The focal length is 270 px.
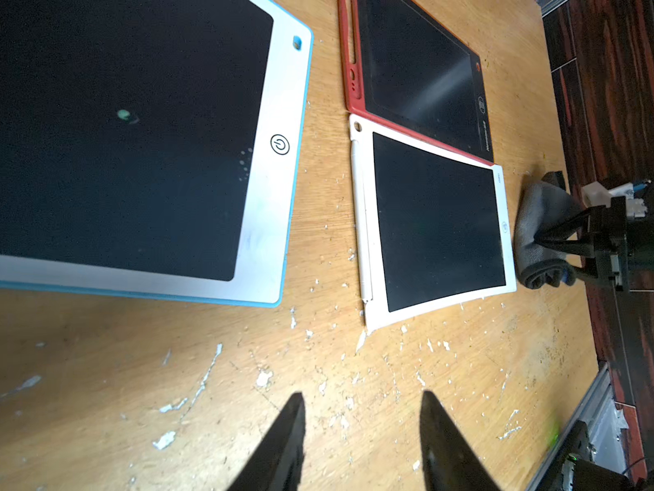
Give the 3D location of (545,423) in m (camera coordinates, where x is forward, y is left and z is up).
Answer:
(0.353, -0.308, -0.235)

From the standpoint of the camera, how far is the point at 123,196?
0.465 ft

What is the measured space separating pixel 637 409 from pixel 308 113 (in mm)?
815

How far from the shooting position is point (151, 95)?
0.153m

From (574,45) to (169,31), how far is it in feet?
2.450

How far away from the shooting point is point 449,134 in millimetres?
291

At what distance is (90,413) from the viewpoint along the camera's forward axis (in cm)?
12.8

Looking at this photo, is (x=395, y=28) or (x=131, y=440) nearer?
(x=131, y=440)

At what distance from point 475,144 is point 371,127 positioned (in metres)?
0.171

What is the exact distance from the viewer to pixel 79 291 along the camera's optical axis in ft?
0.427

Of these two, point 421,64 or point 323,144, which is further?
point 421,64

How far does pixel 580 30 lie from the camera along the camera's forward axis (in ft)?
1.662

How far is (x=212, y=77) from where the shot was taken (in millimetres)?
169

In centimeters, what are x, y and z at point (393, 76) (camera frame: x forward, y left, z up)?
(25.2, -6.3, 14.8)

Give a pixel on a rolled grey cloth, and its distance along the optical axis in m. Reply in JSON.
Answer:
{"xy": [536, 203], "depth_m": 0.365}

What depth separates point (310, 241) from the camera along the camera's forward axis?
0.193 metres

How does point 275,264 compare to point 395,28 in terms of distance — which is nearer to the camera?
point 275,264

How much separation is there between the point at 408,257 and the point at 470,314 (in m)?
0.114
